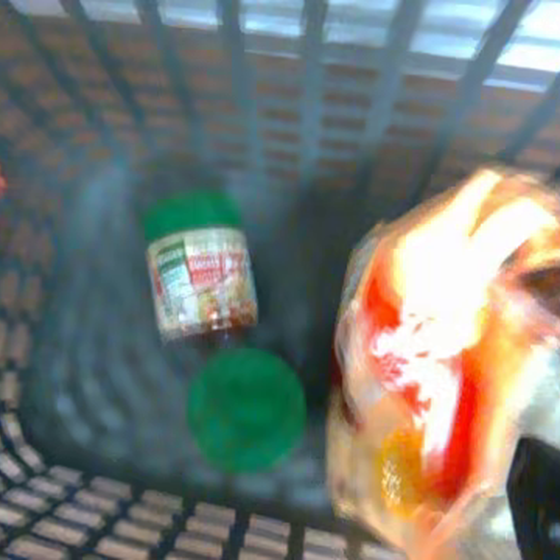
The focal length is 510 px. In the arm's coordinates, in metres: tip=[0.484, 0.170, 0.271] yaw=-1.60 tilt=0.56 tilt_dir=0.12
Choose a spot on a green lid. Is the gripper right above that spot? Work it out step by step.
Green lid: at (245, 397)
Going straight down, the gripper lands at: (285, 384)
Error right in the picture ≈ -0.022 m
Error up in the picture ≈ -0.008 m
Picture right, in the arm's axes = (cos(yaw), sin(yaw)) = (cos(-1.60), sin(-1.60)) = (-0.029, -1.000)
Picture up, in the arm's axes = (-sin(yaw), cos(yaw)) = (1.000, -0.029)
Move = error right × picture right + error up × picture up = -0.022 × (-0.029, -1.000) + (-0.008) × (1.000, -0.029) = (-0.007, 0.022) m
Target = tip + move = (0.484, 0.170) + (-0.007, 0.022) = (0.477, 0.192) m
Length of the move = √((-0.007)² + 0.022²) = 0.023 m
Lined up (within 0.02 m)? 0.023 ≥ 0.02, so no
